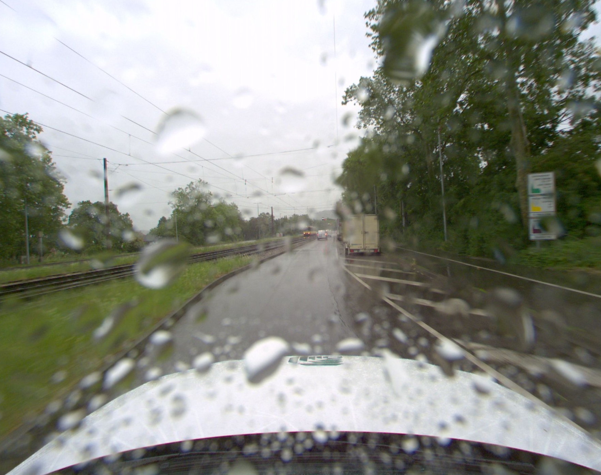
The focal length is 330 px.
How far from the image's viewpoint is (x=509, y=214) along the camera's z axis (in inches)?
452

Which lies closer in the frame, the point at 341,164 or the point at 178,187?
the point at 341,164

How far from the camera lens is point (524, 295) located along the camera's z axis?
36.4 feet

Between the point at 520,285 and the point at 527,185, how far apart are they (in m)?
3.41

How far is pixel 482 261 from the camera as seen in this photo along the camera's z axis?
1177 cm

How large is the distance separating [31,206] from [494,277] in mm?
34756

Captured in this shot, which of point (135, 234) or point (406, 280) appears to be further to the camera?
point (135, 234)

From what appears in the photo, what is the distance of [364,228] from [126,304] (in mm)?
16402

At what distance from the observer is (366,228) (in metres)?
20.4

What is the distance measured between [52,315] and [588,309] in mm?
13729

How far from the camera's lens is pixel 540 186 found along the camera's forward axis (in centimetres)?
1093

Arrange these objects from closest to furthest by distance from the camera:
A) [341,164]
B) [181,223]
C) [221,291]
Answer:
[221,291] < [341,164] < [181,223]

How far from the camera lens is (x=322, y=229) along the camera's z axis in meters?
58.9

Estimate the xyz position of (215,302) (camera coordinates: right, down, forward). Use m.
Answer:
(-1.84, 1.38, 7.26)

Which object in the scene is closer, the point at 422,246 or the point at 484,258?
the point at 484,258

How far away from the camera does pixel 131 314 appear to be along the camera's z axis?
17.9ft

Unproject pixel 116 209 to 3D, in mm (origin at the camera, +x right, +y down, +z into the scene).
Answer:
(-33818, -5090, 61685)

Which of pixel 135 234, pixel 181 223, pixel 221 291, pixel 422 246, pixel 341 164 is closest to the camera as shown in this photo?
pixel 221 291

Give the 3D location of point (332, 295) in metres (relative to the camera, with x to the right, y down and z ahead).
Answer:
(0.75, 1.33, 7.71)

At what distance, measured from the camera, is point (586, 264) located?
8.92 m

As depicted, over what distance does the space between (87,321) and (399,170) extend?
29587 mm

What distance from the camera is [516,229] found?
1138 centimetres

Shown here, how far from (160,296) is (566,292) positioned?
12112mm
